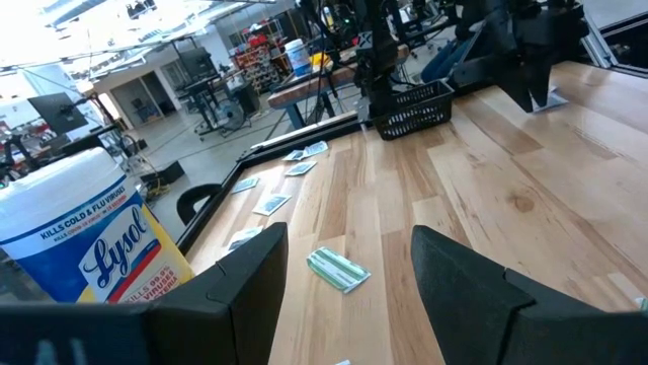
Question: What is the distance between the camera and pixel (423,132)? (Unit: millimeters) Format: JSON
Answer: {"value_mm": 637}

Question: is pixel (587,282) behind pixel (26,145) depth-wise
Format: JSON
Answer: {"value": false}

Question: i need the depth for pixel (529,351)
(Unit: millimeters) Format: JSON
Answer: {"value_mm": 57}

Question: By what amount is pixel (82,103) deeper than pixel (432,146)? (Unit: millimeters) Format: JSON
Answer: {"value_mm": 3263}

Question: depth of pixel (277,267)
(Unit: millimeters) Format: JSON
Answer: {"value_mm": 87}

Question: Give an estimate of the distance between pixel (529,351) and pixel (26,145). (Unit: millimeters) Format: JSON
Answer: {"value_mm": 4198}

